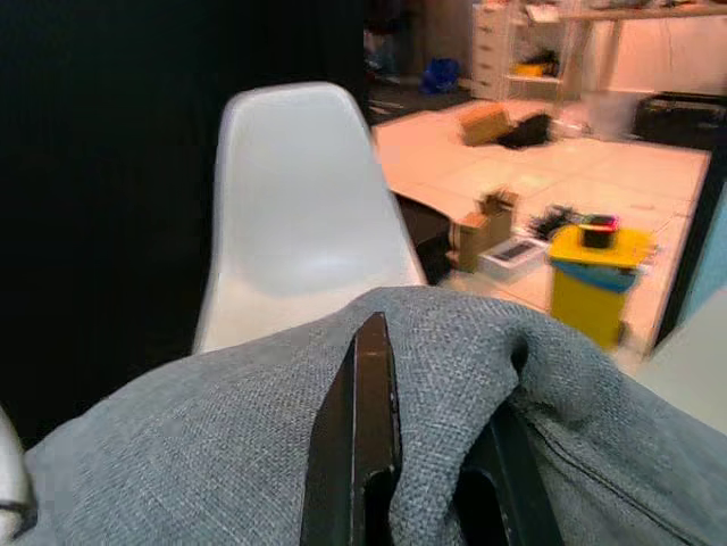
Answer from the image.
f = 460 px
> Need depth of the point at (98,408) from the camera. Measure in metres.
0.144 metres.
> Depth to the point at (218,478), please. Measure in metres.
0.093 metres.
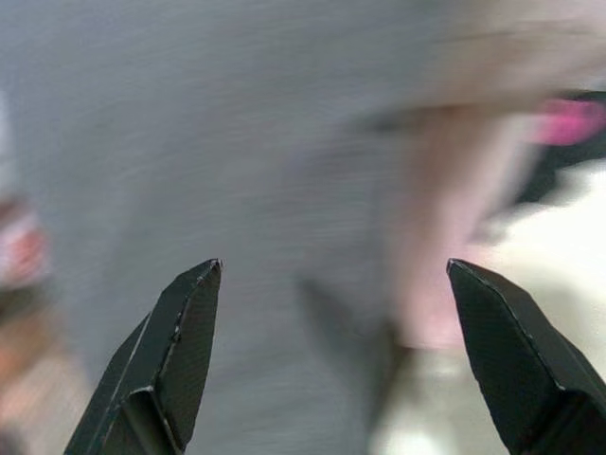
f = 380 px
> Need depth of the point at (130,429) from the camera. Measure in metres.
0.065 metres.
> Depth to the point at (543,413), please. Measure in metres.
0.069 metres.
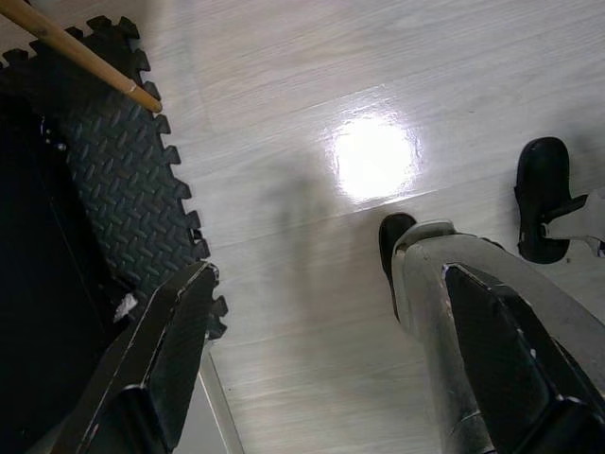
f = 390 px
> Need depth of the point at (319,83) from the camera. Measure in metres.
0.597 metres.
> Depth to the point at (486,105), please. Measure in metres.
0.579 metres.
